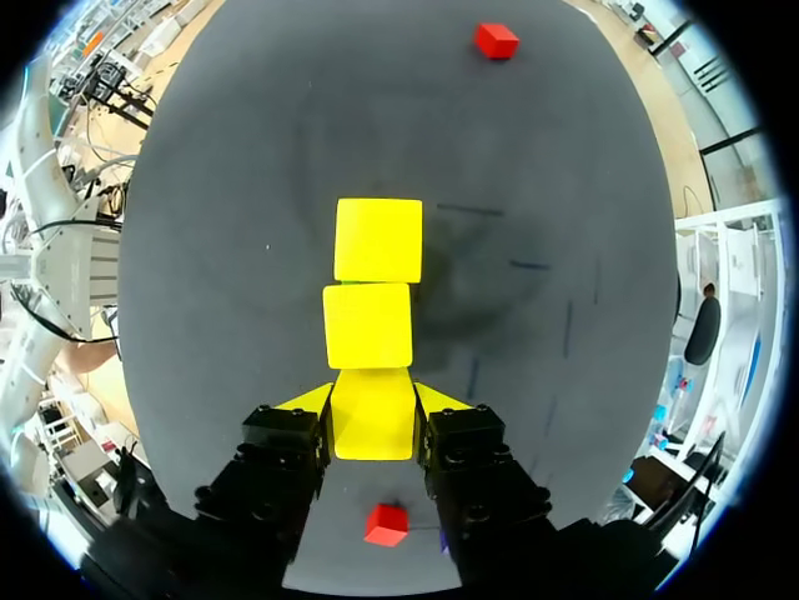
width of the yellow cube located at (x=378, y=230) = 3.0 cm
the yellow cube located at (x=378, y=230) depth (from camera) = 9.1 cm
